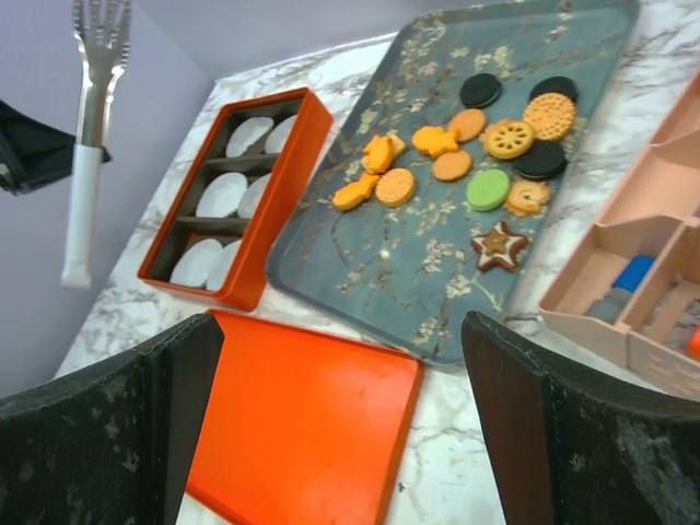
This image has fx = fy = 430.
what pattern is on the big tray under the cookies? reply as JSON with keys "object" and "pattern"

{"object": "tray", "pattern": "floral branches"}

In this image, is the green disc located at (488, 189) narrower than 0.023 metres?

No.

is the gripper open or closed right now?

The gripper is open, with a wide gap between its two fingers.

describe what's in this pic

A gripper's two dark fingers frame a marble-look surface holding a tray of assorted cookies, an orange-red divided box with white round pieces, a flat orange-red lid or tray, and a pinkish compartment box, with a white-handled metal utensil at the upper left.

